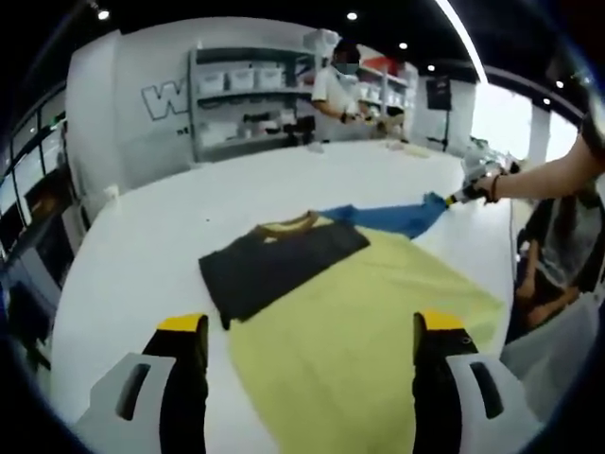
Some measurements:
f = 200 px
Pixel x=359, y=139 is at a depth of 1.5 m.
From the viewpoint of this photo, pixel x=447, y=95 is 1.2 m away.
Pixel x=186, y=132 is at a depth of 2.0 m.
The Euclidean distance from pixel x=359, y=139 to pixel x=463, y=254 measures 1.5 m.
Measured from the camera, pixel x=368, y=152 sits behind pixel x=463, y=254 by 0.7 m.
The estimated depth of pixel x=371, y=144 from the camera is 1.4 m.
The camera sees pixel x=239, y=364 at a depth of 0.2 m.
